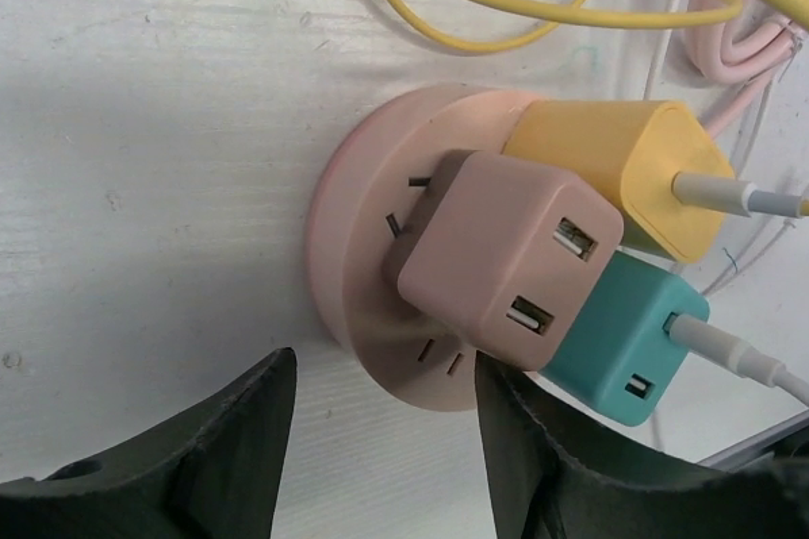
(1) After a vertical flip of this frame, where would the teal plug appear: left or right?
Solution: Right.
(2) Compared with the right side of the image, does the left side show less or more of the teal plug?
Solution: Less.
